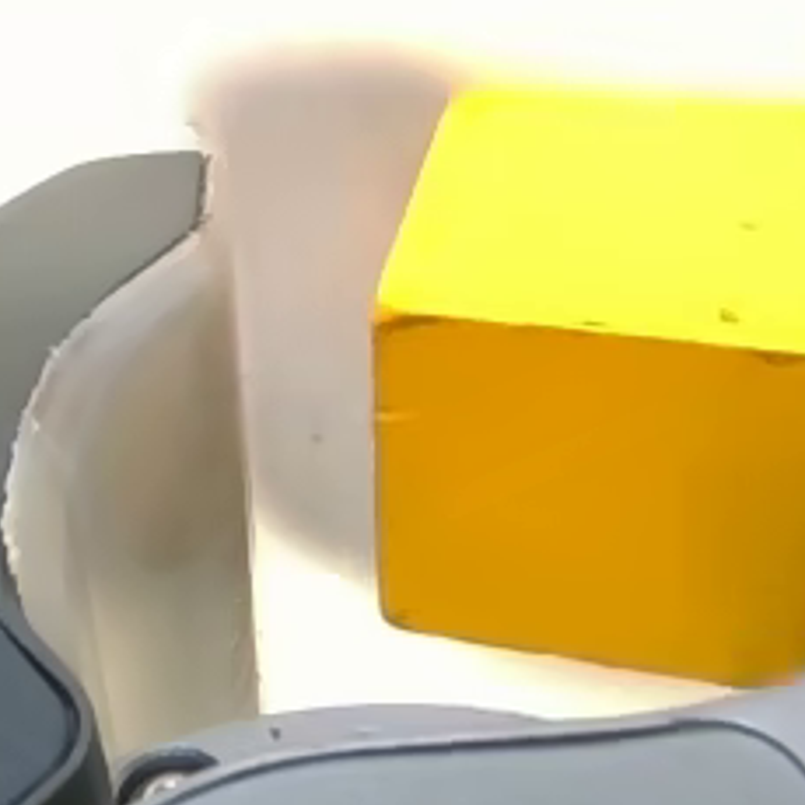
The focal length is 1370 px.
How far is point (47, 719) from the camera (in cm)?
6.9
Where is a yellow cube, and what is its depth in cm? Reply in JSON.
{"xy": [635, 285], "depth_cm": 11.1}
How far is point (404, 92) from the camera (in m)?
0.146
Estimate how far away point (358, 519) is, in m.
0.186
